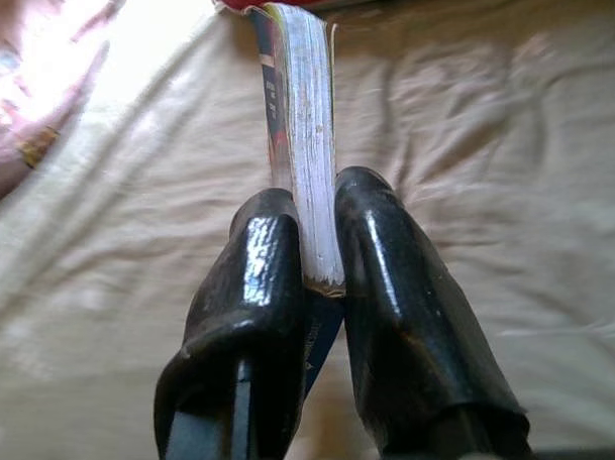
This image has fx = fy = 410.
The camera sees point (586,63) at a depth of 423 mm.
The camera sees point (217,223) at a depth of 453 mm.
The camera sees point (495,50) at a depth of 480 mm.
The camera sees point (216,135) at a depth of 553 mm.
The camera sees point (582,129) at a depth of 379 mm.
The camera sees point (26,312) at a depth of 465 mm.
